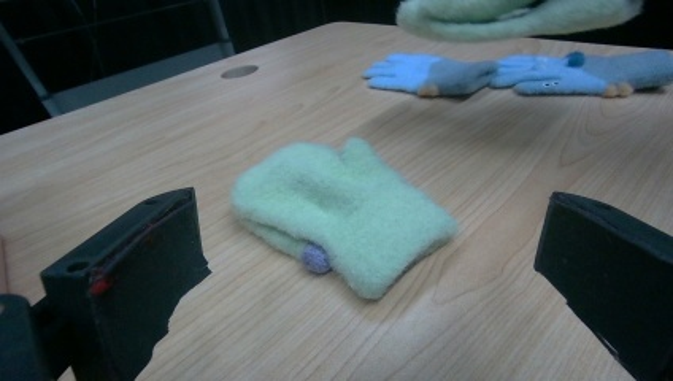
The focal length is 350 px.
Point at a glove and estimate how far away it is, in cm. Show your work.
Location: (421, 75)
Opposite edges: (364, 75), (492, 75)
Span in the image = 492 − 364 = 128 px
Physical span ≈ 12.5 cm
Distance from the camera = focal length × physical span / span in the image = 350 × 12.5 / 128 = 34.2 cm
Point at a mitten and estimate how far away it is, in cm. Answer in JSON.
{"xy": [332, 208], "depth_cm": 17.7}
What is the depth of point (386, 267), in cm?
14.4
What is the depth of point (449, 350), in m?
0.128
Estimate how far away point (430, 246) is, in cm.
15.8
